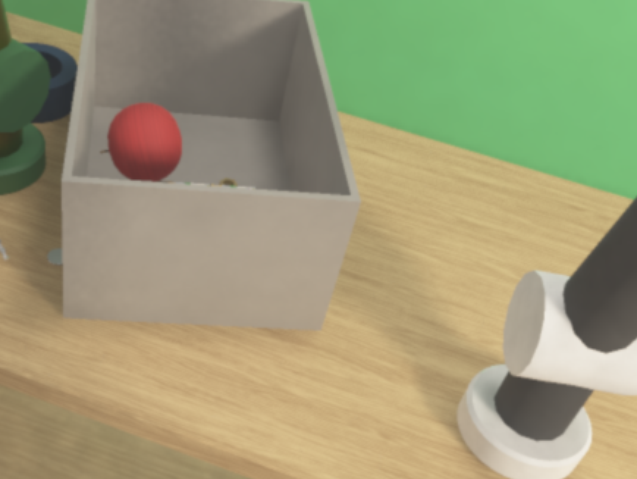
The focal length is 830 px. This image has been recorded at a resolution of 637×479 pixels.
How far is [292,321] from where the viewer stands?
836mm

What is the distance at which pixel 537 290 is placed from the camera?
27.20 inches

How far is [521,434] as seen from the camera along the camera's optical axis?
0.755 meters

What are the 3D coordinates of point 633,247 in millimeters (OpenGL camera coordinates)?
(212, -6, -590)

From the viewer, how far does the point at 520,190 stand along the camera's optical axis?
1113 mm

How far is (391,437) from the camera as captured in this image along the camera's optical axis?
2.519ft

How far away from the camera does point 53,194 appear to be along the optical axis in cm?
92.3

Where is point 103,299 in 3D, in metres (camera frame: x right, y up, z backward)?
(-0.207, -0.057, -0.780)

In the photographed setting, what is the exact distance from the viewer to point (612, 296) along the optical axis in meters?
0.621

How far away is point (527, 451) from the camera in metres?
0.744

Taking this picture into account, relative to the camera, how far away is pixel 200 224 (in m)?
0.734

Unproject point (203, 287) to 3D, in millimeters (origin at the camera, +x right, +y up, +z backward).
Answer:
(-111, -46, -787)
